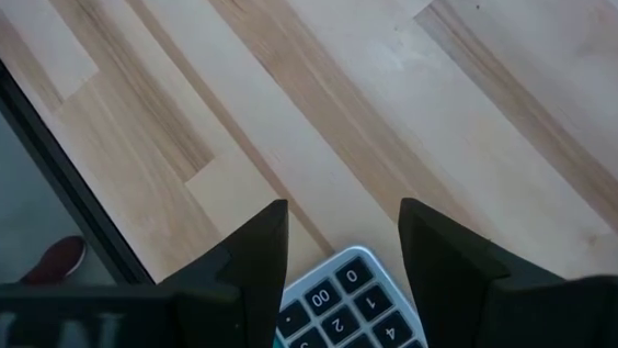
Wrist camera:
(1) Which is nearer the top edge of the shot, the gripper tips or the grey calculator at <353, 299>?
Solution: the gripper tips
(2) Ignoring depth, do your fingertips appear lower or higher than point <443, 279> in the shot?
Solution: higher
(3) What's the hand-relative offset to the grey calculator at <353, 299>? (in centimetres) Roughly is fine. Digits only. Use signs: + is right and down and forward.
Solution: [+1, +9, +6]
